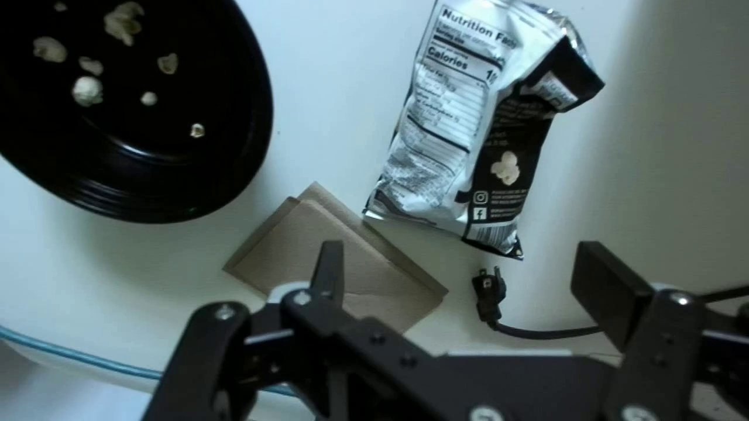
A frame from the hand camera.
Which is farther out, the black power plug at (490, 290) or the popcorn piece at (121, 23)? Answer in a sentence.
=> The more distant is the black power plug.
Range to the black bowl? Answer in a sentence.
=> I'd estimate 12.0 inches.
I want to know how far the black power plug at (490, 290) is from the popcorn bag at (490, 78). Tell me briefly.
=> Best guess: 7.6 inches.
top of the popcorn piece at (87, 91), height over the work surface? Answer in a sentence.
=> It reaches 0.7 inches.
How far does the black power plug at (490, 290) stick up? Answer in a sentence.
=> Its top is 0.9 inches up.
